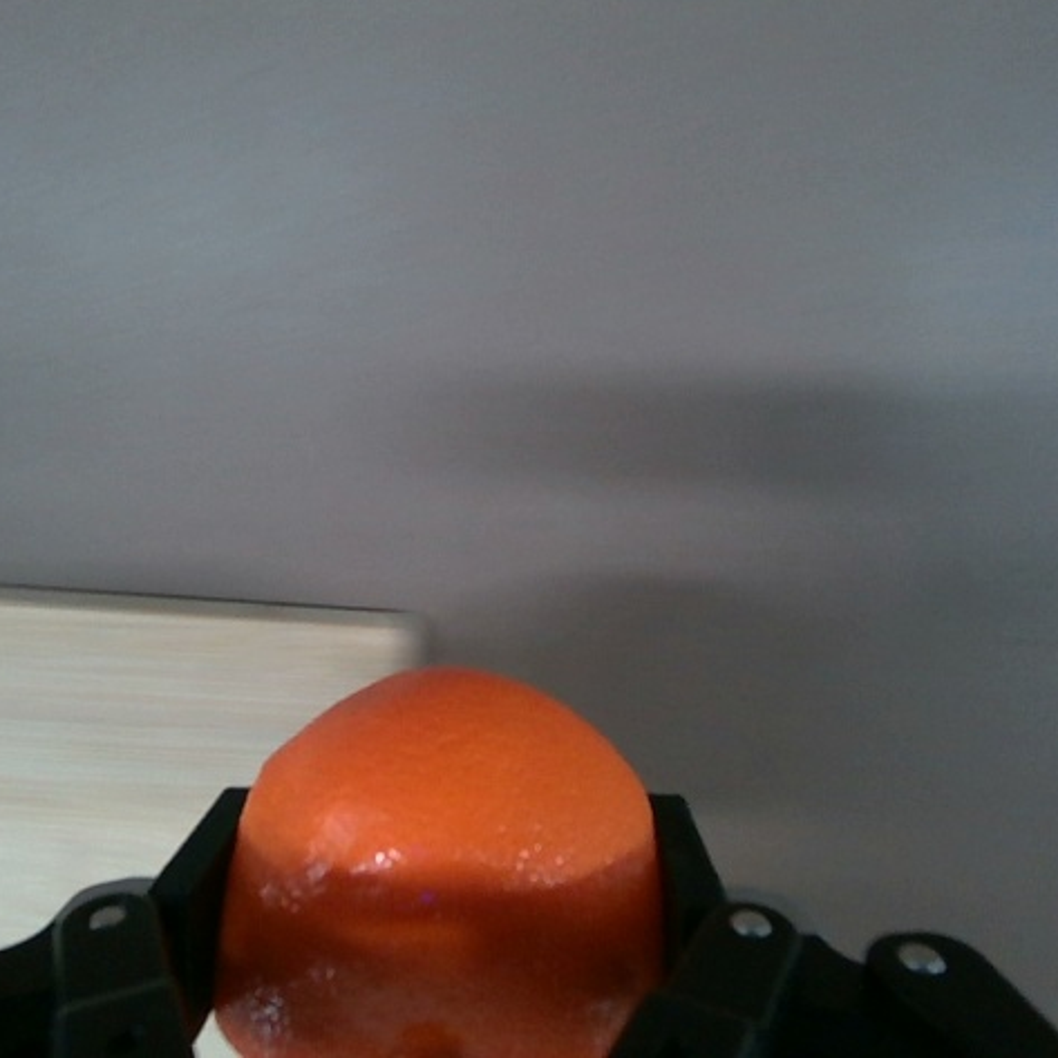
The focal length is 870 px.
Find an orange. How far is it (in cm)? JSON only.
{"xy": [444, 880], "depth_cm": 12.0}
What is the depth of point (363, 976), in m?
0.118
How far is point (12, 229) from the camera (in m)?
0.237
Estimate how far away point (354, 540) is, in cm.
25.7
